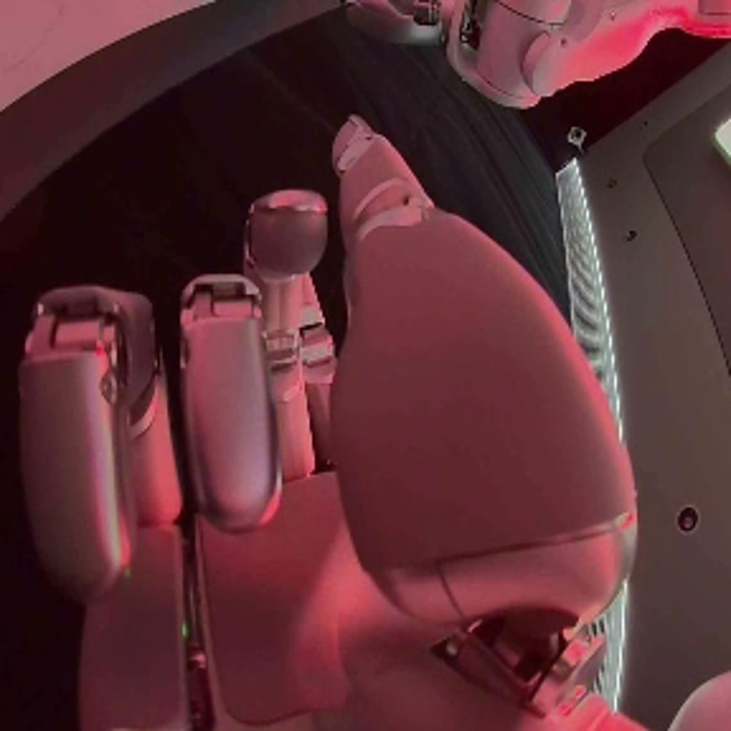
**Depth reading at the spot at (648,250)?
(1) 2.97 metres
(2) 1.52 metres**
2

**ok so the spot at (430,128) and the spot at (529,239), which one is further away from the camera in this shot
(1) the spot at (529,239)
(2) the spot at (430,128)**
1

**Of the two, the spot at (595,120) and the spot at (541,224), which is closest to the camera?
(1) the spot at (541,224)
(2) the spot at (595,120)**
1

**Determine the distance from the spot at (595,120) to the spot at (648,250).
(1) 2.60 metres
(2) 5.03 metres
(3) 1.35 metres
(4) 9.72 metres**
3

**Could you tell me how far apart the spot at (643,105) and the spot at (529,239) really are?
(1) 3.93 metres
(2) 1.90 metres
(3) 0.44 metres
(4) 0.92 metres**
2

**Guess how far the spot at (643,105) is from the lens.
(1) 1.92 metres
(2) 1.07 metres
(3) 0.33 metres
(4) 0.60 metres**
1

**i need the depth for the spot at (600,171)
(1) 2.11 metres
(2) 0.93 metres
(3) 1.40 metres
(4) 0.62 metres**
1

